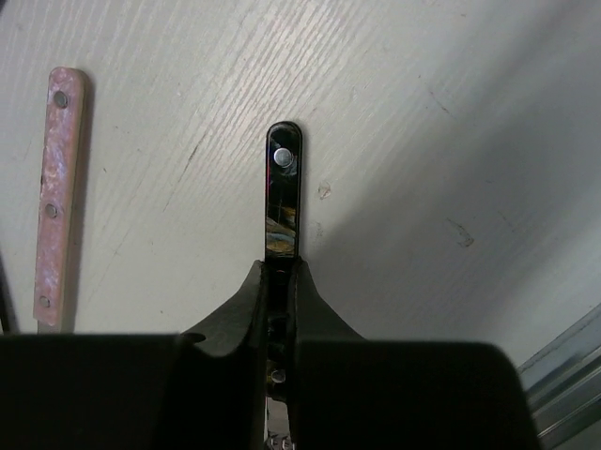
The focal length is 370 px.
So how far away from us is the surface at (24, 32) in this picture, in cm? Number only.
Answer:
13.9
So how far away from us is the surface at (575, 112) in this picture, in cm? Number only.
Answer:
11.5
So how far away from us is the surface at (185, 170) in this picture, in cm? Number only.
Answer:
14.5
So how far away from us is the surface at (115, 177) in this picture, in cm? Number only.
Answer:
15.2
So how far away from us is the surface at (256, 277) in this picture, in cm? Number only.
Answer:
12.3
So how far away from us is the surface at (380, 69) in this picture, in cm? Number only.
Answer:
12.1
